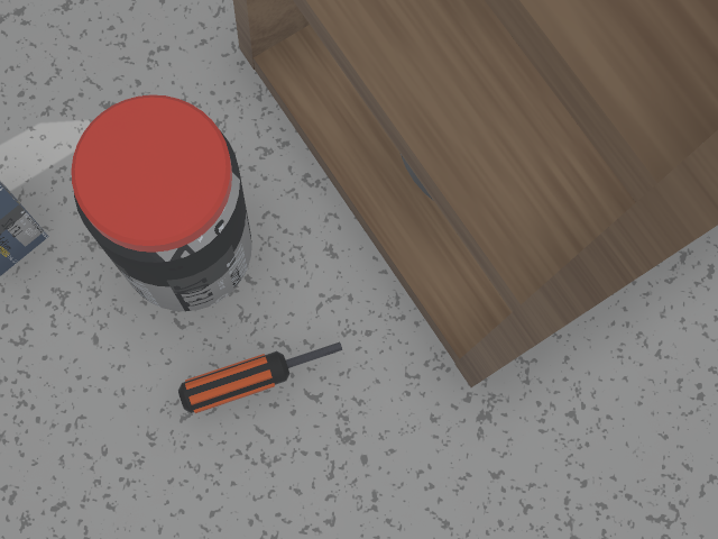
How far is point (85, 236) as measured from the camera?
1.879 feet

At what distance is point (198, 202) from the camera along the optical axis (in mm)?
432

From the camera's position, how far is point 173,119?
440 millimetres

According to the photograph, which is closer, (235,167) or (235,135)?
(235,167)

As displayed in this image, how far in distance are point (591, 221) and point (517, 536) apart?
0.708 ft

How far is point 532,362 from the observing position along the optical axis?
57.1 centimetres

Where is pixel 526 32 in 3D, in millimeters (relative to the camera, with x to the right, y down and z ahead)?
(44, -62, 264)

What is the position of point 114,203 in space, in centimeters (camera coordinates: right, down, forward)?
(-10.6, -2.9, 43.0)

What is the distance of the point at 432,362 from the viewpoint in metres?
0.568

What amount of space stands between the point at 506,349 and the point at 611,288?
14.9cm

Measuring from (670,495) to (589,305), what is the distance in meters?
0.269

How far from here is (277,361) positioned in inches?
21.46

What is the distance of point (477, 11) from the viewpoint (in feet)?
1.407

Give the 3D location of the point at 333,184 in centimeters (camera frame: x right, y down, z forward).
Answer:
(-1.5, -5.0, 58.7)

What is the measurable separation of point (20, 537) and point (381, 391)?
21.2 centimetres

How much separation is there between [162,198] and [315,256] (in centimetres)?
16.0

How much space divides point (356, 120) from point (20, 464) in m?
0.270

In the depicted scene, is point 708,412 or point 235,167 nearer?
point 235,167

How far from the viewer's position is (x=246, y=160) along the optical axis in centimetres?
58.9

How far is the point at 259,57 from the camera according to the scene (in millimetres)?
586
